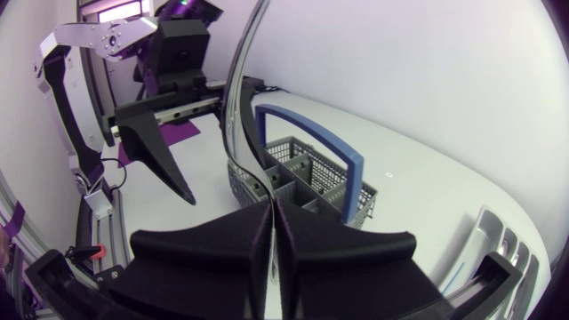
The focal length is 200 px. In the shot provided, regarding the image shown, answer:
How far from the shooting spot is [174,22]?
0.130m

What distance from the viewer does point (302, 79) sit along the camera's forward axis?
3.169 feet

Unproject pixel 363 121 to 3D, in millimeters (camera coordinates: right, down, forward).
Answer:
(342, -112, 741)

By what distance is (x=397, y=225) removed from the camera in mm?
337

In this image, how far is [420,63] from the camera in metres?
0.497

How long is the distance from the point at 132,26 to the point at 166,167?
0.189 metres

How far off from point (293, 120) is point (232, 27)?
4.349 ft

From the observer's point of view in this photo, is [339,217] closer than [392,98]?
Yes

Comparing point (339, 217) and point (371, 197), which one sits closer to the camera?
point (339, 217)

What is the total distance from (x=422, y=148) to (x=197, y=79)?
2.286 ft

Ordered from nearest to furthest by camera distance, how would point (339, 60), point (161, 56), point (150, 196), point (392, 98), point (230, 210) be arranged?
1. point (161, 56)
2. point (230, 210)
3. point (150, 196)
4. point (392, 98)
5. point (339, 60)

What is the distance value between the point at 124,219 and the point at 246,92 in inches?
17.45

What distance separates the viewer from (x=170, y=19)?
0.136 metres

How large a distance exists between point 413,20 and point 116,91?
4960 millimetres

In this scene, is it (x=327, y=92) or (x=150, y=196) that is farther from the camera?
(x=327, y=92)

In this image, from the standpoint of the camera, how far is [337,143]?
0.211 meters

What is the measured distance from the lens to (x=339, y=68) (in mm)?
774

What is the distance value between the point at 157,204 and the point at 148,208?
2.6 cm

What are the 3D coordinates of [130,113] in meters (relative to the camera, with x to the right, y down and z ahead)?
(-0.120, -0.030, 0.133)

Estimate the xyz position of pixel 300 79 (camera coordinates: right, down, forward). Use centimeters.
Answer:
(12.1, -35.8, 98.3)

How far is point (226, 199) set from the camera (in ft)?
1.430

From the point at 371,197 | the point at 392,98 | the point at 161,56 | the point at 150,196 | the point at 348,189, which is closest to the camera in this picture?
the point at 161,56

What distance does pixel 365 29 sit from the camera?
23.63 inches
